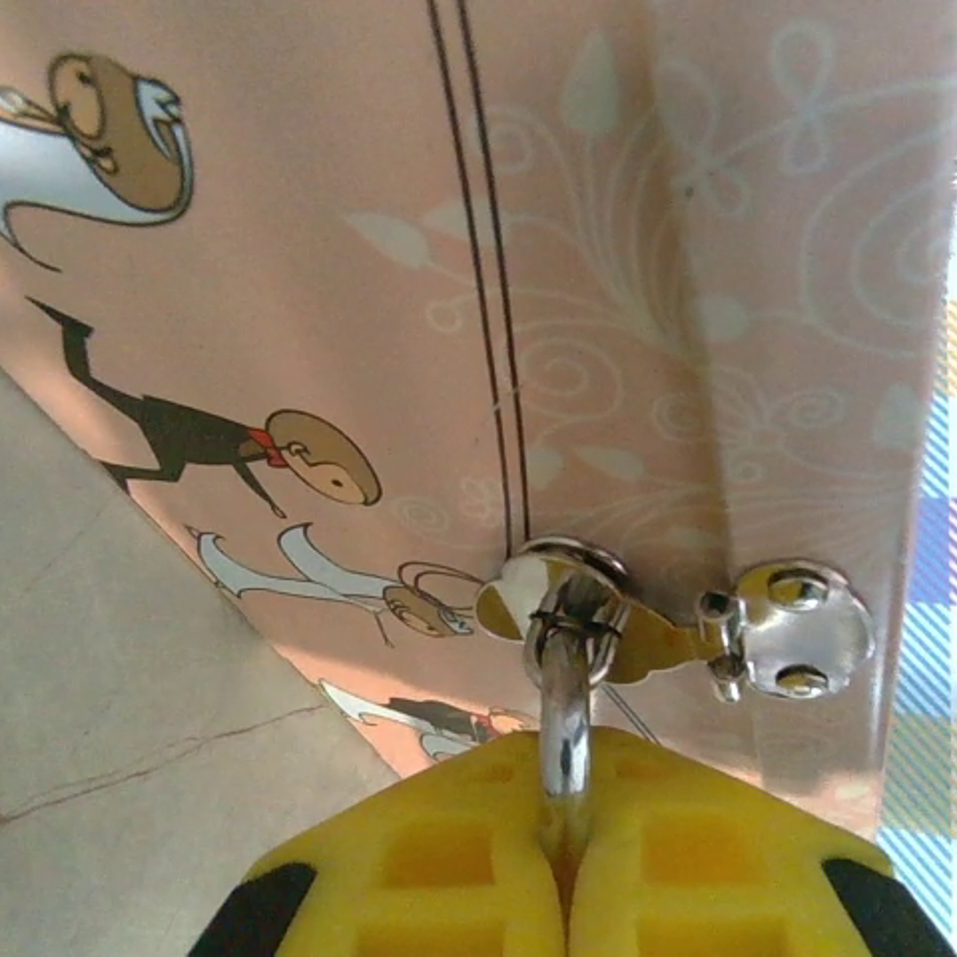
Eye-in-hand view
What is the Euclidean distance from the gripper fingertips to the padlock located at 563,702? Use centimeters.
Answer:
2.5 centimeters
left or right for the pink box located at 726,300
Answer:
Right
